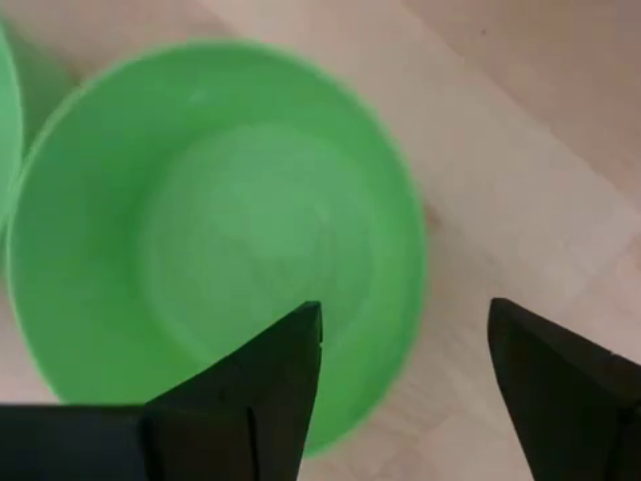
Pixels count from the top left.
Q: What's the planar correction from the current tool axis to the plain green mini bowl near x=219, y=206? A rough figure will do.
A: Go 6 centimeters to the left and 2 centimeters up.
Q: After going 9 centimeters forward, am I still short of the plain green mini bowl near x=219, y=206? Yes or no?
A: No
